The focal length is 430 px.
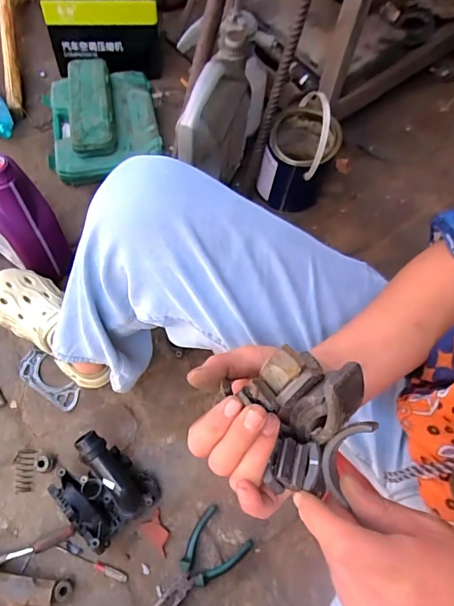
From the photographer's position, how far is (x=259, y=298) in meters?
0.38

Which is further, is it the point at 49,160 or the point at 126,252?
the point at 49,160

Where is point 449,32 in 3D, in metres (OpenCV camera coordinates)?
(0.514, -0.627, 1.084)

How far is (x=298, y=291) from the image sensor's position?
386 mm

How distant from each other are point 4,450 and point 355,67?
1.00 meters

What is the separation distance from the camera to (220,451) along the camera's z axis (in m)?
0.26

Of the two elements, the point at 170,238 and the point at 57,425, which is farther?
the point at 57,425

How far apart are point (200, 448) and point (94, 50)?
1099 mm

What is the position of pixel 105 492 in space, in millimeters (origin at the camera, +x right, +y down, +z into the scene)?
(-191, 296, 635)

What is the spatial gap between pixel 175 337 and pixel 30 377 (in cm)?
43.2

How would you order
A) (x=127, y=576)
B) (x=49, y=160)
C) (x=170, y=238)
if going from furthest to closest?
(x=49, y=160)
(x=127, y=576)
(x=170, y=238)

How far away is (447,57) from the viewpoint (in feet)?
3.91

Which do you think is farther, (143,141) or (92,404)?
(143,141)

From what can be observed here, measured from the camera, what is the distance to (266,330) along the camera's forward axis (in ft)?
1.25

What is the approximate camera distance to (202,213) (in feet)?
1.17

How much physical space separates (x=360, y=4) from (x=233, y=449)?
798 mm

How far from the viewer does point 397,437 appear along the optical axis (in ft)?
1.32

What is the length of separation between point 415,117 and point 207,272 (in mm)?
1018

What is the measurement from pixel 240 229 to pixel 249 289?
52 mm

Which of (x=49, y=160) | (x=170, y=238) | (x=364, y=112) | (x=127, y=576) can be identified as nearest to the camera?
(x=170, y=238)

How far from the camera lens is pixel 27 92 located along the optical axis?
1085 mm

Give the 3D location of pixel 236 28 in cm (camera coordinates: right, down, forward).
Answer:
(1.4, -51.0, 83.4)

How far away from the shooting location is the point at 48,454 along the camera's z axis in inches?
27.15
